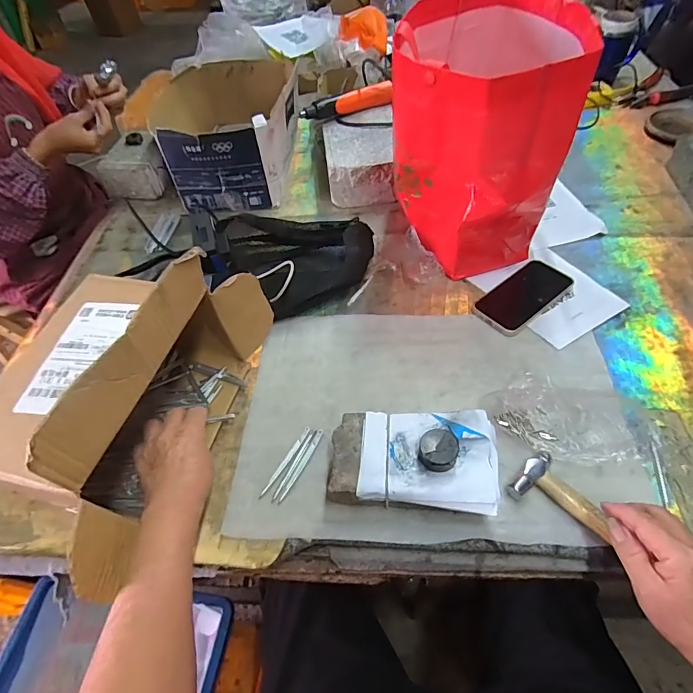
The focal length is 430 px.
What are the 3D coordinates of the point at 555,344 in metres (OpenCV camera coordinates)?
(0.273, -0.002, 0.545)

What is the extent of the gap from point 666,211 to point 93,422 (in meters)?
0.833

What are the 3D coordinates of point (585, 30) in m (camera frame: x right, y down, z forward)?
(0.270, -0.356, 0.473)

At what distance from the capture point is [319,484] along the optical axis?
46.4 cm

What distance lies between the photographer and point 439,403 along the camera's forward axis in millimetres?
510

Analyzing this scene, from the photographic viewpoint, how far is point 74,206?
95.0cm

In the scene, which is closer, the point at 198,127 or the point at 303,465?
the point at 303,465

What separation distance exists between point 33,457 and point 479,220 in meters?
0.521

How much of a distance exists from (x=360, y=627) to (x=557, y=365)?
1.249ft

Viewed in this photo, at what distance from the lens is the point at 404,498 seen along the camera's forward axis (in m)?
0.411

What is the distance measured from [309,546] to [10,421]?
297 millimetres

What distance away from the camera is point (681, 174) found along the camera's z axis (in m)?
0.714

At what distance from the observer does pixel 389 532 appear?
1.380 feet

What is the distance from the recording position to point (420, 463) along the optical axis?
427mm

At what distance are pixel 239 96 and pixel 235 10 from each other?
384mm

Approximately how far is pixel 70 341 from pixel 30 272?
625mm

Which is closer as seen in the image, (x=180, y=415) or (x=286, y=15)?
(x=180, y=415)

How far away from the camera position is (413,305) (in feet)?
1.992

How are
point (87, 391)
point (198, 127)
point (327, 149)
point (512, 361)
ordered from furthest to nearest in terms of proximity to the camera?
point (198, 127), point (327, 149), point (512, 361), point (87, 391)

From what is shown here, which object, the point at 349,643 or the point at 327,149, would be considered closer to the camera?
the point at 349,643

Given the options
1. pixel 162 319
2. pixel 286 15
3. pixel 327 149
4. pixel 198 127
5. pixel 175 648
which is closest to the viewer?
pixel 175 648

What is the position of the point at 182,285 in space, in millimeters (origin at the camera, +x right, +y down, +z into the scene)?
(-151, -57, 401)

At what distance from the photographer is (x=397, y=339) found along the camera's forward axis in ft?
1.863
